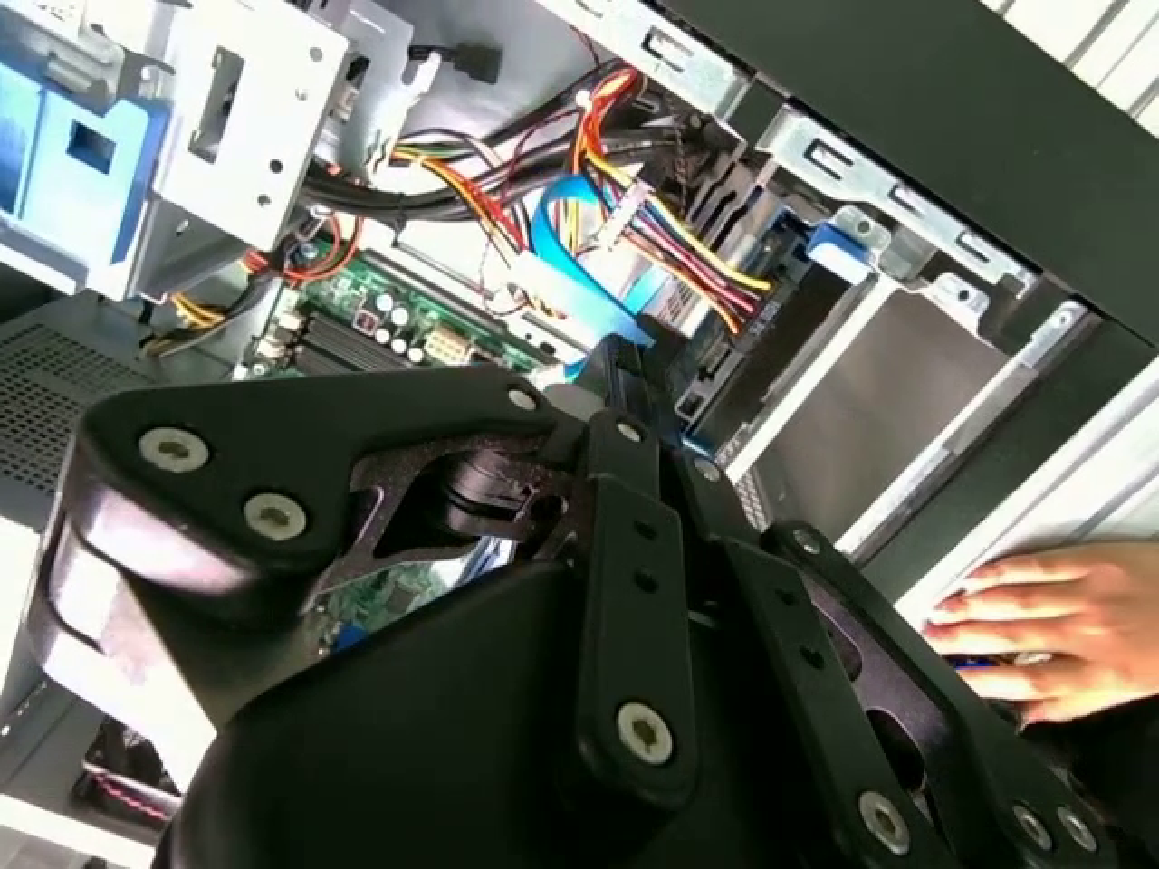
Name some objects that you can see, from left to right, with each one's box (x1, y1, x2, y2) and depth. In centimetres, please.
blue plastic drive bracket: [0, 54, 170, 266], 18.2 cm
multicolored wire bundle: [141, 214, 364, 358], 32.0 cm
green motherboard: [252, 253, 551, 377], 35.5 cm
black cable: [302, 130, 675, 219], 27.8 cm
green motherboard: [319, 563, 453, 650], 45.3 cm
multicolored wire bundle: [393, 147, 529, 263], 27.8 cm
black cable: [438, 60, 619, 163], 32.1 cm
blue ribbon cable: [531, 176, 654, 346], 16.7 cm
multicolored wire bundle: [561, 69, 773, 333], 19.4 cm

